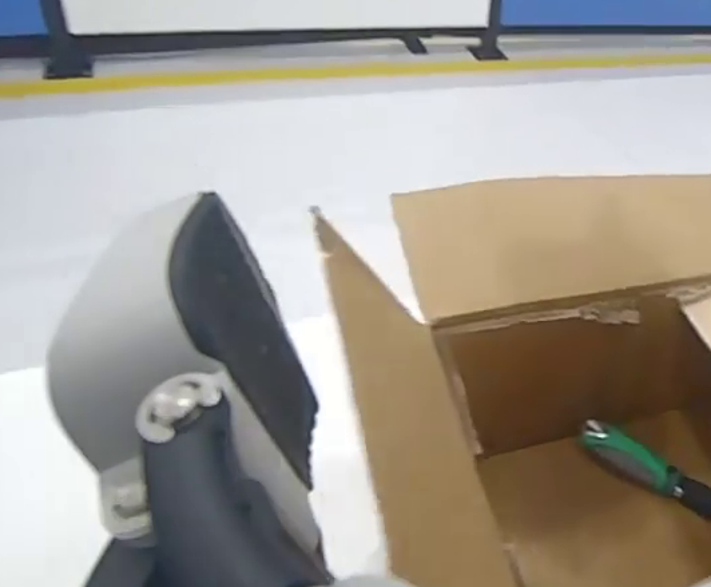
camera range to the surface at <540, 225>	46 centimeters.
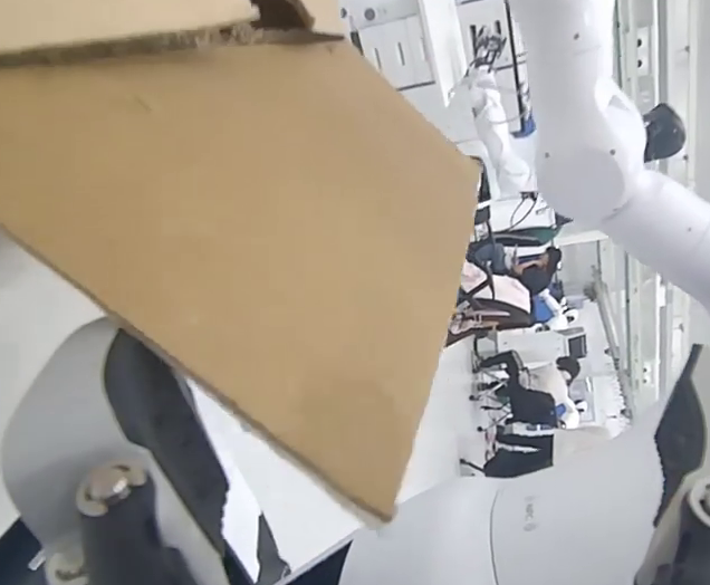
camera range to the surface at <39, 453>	9 centimeters.
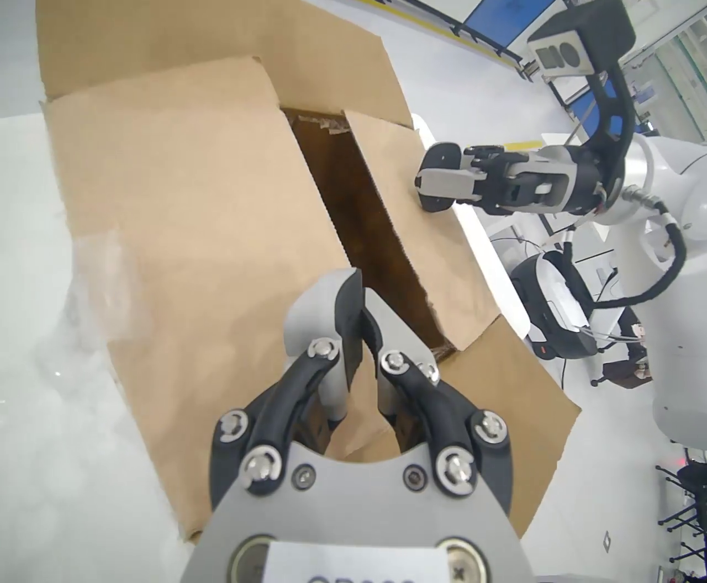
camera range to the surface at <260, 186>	17 centimeters.
